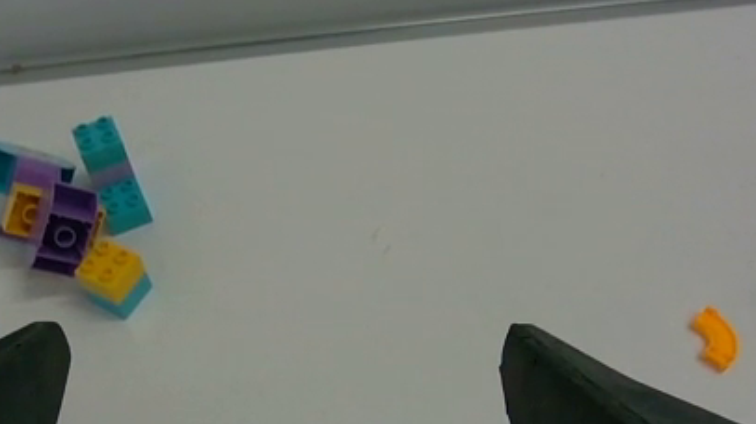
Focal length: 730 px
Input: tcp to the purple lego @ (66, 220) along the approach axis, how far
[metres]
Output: About 0.243 metres.
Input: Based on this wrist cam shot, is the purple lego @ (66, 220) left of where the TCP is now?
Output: yep
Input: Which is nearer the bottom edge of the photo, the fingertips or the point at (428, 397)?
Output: The point at (428, 397) is closer to the bottom edge than the fingertips.
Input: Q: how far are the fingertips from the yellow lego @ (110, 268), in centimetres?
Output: The gap is 34.8 centimetres.
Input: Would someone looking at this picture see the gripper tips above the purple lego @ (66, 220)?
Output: Nope.
